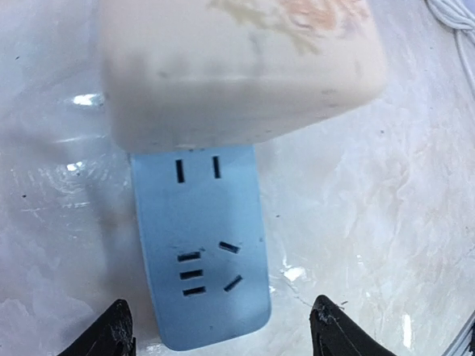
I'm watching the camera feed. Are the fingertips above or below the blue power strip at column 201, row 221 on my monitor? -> below
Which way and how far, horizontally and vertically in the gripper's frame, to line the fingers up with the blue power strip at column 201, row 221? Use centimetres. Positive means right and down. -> -0.7, -2.7
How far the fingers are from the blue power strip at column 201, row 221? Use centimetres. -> 3.4
